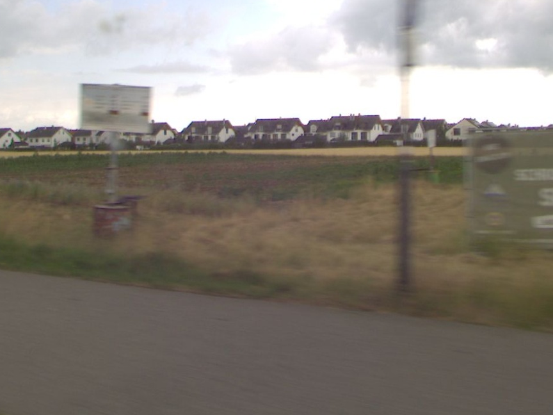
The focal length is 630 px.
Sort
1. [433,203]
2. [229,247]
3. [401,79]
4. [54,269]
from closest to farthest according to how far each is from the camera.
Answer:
[401,79] < [54,269] < [229,247] < [433,203]

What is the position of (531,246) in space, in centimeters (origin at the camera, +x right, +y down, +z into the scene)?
(384, 55, 963)

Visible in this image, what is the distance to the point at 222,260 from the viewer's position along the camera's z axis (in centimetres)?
792

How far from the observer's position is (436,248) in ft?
33.2

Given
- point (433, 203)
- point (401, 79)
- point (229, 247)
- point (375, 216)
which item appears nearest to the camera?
point (401, 79)

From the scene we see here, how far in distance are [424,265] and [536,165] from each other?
8.99ft

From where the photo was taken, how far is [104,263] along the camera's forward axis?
7.97 metres

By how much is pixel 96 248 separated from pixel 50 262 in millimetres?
611

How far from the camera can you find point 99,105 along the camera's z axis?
9.84m

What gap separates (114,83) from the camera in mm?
9692

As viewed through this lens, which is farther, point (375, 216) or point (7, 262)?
point (375, 216)

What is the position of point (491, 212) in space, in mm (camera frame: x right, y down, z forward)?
(3314, 58, 9809)

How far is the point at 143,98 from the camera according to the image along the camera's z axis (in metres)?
9.83

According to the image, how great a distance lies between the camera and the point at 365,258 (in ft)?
29.0

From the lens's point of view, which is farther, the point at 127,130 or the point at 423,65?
the point at 127,130

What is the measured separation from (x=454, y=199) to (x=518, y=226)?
11182 mm

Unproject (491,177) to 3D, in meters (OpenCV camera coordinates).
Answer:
(3.34, -0.45, 9.84)

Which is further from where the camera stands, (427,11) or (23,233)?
(23,233)

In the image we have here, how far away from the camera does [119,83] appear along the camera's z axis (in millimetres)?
9845

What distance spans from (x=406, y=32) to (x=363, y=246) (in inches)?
229

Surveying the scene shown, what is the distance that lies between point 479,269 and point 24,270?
573 cm

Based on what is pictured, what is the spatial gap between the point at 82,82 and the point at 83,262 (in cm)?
312

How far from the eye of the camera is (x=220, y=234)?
12081 mm
